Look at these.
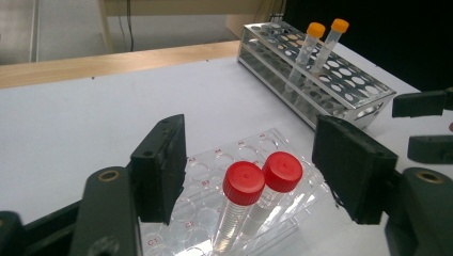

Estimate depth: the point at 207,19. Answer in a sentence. The distance between the lens and the point at 207,19 is 243.3 centimetres.
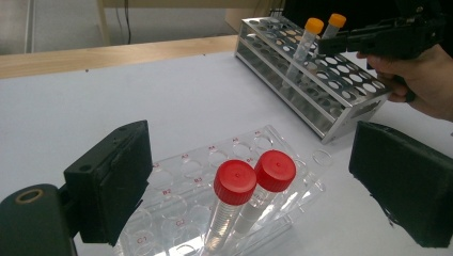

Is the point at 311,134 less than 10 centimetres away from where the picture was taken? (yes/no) no
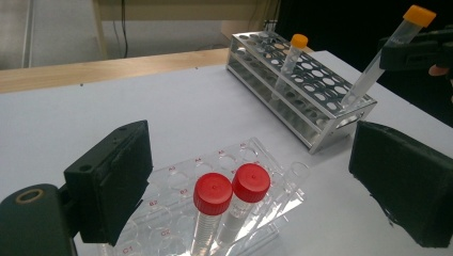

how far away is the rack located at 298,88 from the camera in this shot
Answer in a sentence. The camera is separated from the rack located at 298,88 by 32.3 centimetres.
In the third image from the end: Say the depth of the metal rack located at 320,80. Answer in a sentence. The camera depth at the metal rack located at 320,80 is 31.0 centimetres.
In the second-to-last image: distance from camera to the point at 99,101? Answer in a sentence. The distance from the camera to the point at 99,101 is 30.7 centimetres.
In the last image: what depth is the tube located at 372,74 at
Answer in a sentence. The z-distance from the camera to the tube located at 372,74 is 23.8 centimetres.
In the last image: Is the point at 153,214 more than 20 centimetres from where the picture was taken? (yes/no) no
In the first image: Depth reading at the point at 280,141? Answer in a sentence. The camera sees the point at 280,141 at a depth of 21.8 centimetres.
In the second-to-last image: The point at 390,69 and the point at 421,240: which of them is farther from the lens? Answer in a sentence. Between the point at 390,69 and the point at 421,240, the object deeper in the scene is the point at 390,69.
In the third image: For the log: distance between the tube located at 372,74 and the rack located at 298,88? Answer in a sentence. The 3D distance between the tube located at 372,74 and the rack located at 298,88 comes to 9.9 centimetres.
